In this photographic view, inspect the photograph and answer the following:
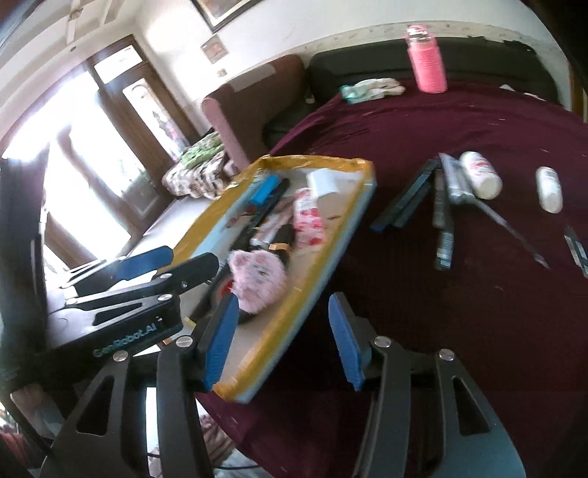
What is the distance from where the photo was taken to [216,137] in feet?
6.644

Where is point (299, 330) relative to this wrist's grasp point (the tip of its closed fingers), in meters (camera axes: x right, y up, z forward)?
(0.014, -0.041, 0.057)

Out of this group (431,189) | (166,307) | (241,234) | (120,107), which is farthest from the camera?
(120,107)

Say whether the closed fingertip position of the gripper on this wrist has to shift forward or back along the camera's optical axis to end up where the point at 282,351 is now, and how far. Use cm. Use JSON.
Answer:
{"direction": "forward", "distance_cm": 4.2}

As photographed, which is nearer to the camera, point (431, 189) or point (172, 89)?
point (431, 189)

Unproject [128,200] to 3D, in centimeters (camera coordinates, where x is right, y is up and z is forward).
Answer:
(-203.8, 53.8, 245.9)

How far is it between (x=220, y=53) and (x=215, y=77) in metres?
0.346

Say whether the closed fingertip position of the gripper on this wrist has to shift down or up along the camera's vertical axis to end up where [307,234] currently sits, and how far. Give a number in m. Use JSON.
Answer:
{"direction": "up", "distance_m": 0.045}

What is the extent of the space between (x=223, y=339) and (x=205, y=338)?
0.48 inches

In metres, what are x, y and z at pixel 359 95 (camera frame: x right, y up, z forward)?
(0.202, 0.382, 0.479)

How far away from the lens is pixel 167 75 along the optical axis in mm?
2259

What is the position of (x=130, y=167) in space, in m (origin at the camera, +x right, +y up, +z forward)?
(-2.004, 0.974, 2.390)

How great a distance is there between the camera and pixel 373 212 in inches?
9.57

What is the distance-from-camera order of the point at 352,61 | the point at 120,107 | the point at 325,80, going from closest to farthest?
the point at 352,61 → the point at 325,80 → the point at 120,107

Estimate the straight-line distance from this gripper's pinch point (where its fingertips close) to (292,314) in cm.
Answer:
4.4

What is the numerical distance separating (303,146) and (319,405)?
421 millimetres

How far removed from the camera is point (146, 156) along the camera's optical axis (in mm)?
2509

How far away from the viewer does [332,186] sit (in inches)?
8.97

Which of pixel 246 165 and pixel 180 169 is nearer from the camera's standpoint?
pixel 246 165

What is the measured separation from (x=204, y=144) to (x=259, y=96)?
1.050m

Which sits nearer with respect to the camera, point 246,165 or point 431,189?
point 431,189

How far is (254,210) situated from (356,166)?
0.149m

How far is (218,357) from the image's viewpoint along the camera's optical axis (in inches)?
3.18

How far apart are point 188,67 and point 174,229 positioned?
207.7 centimetres

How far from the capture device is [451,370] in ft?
0.175

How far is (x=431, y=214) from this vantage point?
8.05 inches

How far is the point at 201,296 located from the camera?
10.01 inches
